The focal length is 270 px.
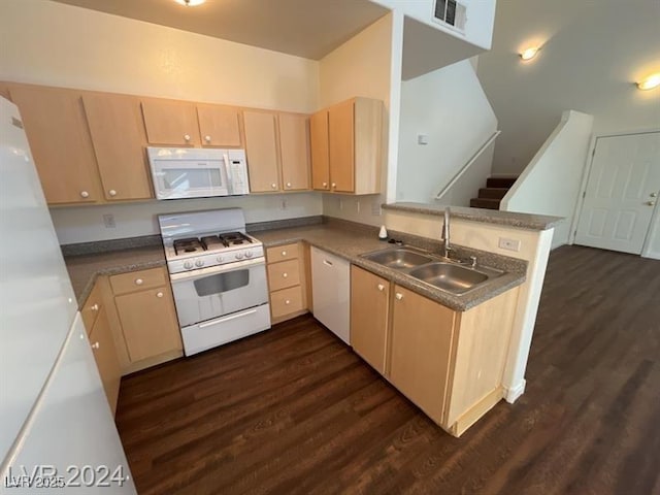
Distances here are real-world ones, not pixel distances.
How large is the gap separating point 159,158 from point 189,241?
748mm

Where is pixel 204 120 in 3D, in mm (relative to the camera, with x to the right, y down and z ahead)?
(-1044, -1061, 2230)

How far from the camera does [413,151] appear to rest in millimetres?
3984

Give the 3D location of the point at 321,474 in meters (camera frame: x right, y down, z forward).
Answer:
(-0.05, 1.20, 1.42)

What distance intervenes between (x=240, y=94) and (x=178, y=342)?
2.37 m

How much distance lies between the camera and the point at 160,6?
1964mm

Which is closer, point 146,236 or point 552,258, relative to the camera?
point 146,236

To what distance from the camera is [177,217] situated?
8.23 ft

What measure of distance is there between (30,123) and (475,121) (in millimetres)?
5473

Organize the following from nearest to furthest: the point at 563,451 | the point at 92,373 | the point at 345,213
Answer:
the point at 92,373 < the point at 563,451 < the point at 345,213

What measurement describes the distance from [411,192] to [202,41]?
3.13 m

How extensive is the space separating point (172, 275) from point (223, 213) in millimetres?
868

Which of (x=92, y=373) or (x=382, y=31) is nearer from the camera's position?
(x=92, y=373)

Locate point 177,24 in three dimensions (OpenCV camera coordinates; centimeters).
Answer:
(-126, -184, 221)

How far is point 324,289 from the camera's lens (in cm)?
247

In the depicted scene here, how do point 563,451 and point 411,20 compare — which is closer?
point 563,451

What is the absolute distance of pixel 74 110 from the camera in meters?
1.83

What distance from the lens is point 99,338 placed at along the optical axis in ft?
5.42

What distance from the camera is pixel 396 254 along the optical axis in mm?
2201

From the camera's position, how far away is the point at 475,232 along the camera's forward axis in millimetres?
1797

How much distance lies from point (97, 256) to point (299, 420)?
205cm

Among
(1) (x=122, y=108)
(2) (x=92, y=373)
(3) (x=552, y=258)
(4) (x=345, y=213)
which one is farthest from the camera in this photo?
(3) (x=552, y=258)

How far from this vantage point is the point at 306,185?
2.83 metres
